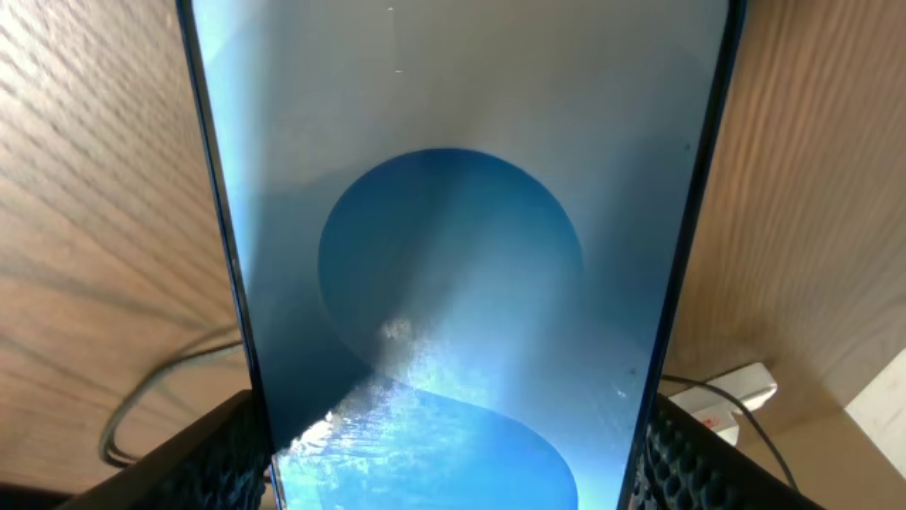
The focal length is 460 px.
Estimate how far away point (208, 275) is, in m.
0.193
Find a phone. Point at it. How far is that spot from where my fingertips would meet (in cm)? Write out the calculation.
Where the fingertips would meet: pixel (452, 418), depth ≈ 9.5 cm
Phone: pixel (460, 142), depth ≈ 6.9 cm
Ahead = object depth - fingertip depth = 6.9 - 9.5 = -2.6 cm
Right of the fingertips ≈ 0.2 cm
Down from the fingertips ≈ -5.1 cm
Total distance = sqrt(ahead^2 + right^2 + down^2) = sqrt((-2.6)^2 + 0.2^2 + (-5.1)^2) = 5.7 cm
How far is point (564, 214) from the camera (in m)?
0.074
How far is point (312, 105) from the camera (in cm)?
6.7
